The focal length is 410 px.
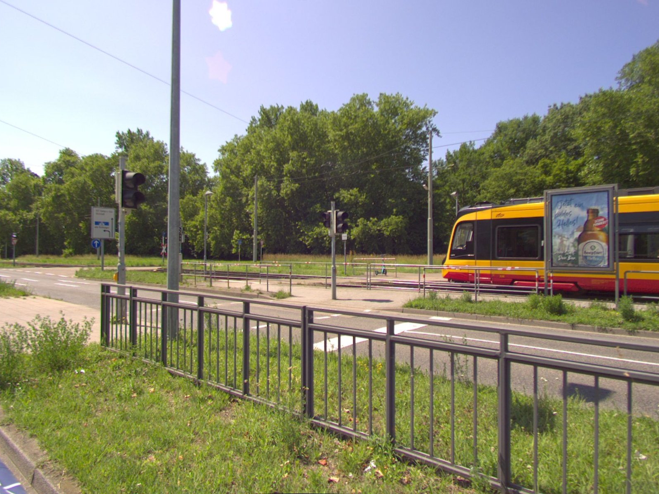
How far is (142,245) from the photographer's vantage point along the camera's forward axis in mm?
76308

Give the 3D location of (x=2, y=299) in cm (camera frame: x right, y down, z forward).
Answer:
(-988, 156, 1182)

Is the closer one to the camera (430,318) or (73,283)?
(430,318)

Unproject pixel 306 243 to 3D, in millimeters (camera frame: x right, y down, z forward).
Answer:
(-3067, -529, 53756)

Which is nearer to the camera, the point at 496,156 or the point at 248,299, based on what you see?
the point at 248,299

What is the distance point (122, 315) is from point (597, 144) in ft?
155

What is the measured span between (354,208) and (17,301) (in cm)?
4372

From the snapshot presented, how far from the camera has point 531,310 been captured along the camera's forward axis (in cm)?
1003

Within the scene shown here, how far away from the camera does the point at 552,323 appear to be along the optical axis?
936 cm

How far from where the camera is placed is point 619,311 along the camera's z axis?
909cm

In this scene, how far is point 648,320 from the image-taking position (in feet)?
28.4

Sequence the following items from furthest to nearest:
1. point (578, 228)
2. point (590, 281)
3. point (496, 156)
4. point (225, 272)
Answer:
point (496, 156), point (225, 272), point (590, 281), point (578, 228)

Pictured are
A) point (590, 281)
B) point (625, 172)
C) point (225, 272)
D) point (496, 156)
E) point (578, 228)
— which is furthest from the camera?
point (496, 156)

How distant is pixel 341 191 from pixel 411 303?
43.5 m

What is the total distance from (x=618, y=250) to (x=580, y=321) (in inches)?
73.1

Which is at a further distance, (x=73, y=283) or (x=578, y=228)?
(x=73, y=283)

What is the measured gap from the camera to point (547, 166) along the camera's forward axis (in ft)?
159

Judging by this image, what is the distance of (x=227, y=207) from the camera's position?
60265 millimetres

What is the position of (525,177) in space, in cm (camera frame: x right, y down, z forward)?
(2368, -817, 5138)

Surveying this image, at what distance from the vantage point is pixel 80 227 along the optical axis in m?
75.3

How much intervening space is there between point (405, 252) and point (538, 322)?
43.2 metres

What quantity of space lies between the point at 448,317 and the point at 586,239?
11.6ft

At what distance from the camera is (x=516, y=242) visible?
59.8 ft
